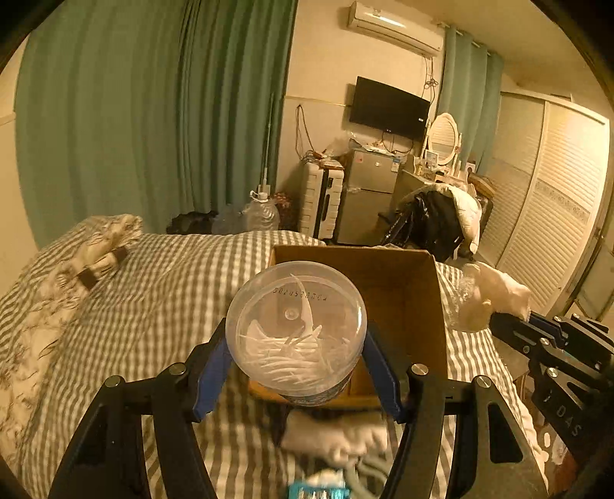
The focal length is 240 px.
**Question:** How far apart are the checked bedspread near x=161, y=292 and the open cardboard box near x=407, y=284 in real space, point to point, in cm?
**Answer:** 41

**Question:** Next: depth of the open cardboard box near x=407, y=284 minus depth of the white cloth near x=338, y=438. Give it in cm.
**Answer:** 13

**Question:** In terms of depth, which comes first from the camera: the checked bedspread near x=161, y=292 or pixel x=331, y=149?
**Answer:** checked bedspread near x=161, y=292

